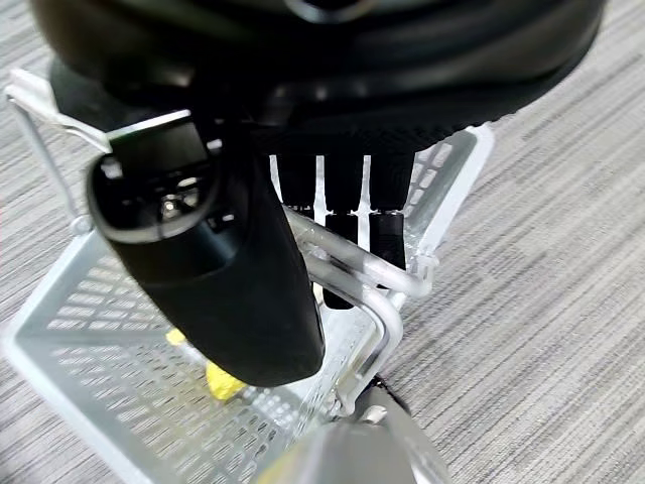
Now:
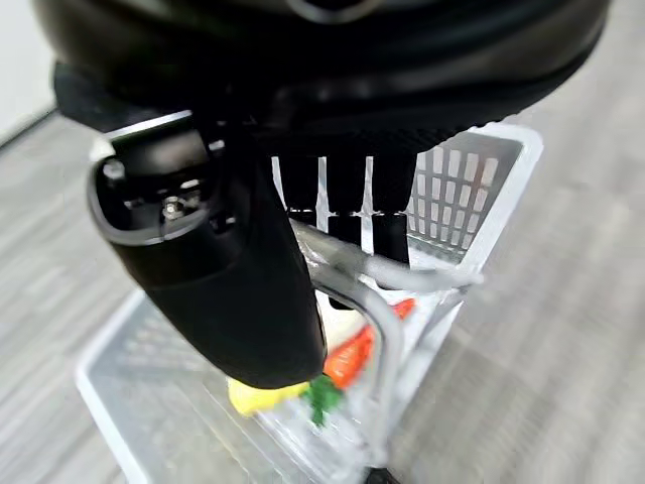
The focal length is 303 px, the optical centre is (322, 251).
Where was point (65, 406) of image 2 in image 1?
[35, 220]
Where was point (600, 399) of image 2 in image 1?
[555, 349]
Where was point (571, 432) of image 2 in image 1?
[520, 367]
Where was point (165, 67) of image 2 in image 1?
on the gripper
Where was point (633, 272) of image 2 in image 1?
[632, 256]
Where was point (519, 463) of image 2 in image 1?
[467, 378]
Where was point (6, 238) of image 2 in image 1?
out of view
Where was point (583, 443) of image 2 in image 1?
[526, 378]
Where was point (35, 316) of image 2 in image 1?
[6, 116]
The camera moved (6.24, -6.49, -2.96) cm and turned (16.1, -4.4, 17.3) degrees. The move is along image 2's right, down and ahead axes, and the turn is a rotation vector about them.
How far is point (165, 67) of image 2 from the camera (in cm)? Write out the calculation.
Match in image 1: it moves with the camera, so can't triangulate
Depth by eye ≈ 4.4 cm
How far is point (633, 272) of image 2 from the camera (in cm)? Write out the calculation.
Match in image 1: (632, 256)
Lens distortion: small
With the camera's turn undone = (632, 256) rotated by (-16.1, 4.4, -17.3) degrees = (683, 240)
Shift in x = 683 − 633 = 50 px
Pixels from centre = 683 − 322 = 361 px
Depth = (focal length × move right − pixels from centre × move ahead) ÷ shift = (303 × 6.24 − 361 × (-2.96)) ÷ 50 = (1890.72 − (-1068.56)) ÷ 50 = 2959.28 ÷ 50 = 59.2 cm
